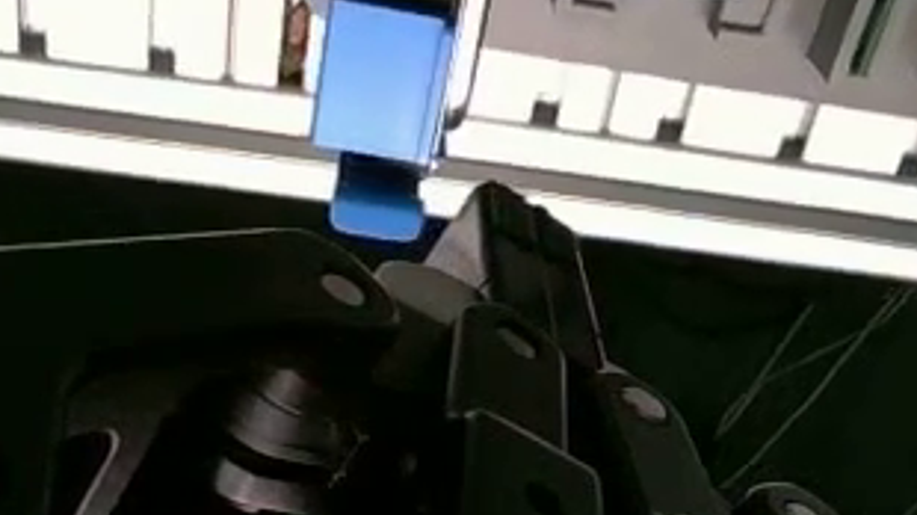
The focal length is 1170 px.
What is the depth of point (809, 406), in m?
1.47
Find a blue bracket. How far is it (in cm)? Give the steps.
Pixel: (388, 57)
Opposite edges: (360, 234), (394, 8)
Span in pixels = √((394 − 360)² + (234 − 8)²) = 229 px
Physical span ≈ 3.9 cm
Depth = focal length × physical span ÷ span in pixels = 1170 × 3.9 ÷ 229 = 19.9 cm
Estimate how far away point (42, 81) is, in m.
0.36
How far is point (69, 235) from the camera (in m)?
1.34
